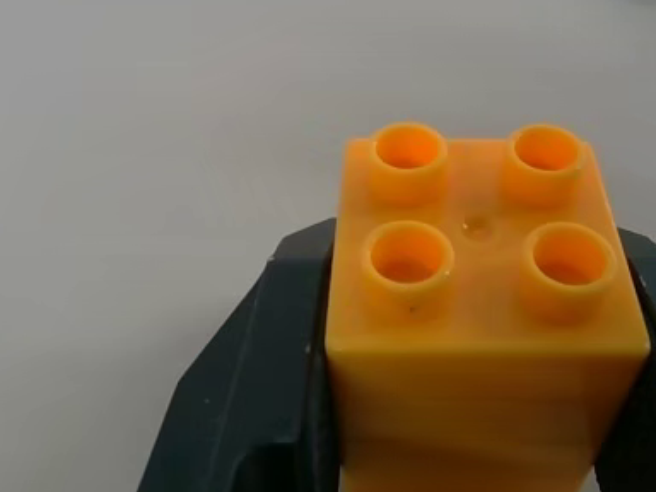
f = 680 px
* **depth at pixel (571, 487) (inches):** 3.0
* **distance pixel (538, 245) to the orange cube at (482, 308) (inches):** 0.3
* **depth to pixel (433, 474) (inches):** 3.1
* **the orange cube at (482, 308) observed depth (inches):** 2.6
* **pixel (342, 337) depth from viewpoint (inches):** 2.6
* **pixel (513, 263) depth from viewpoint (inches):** 2.8
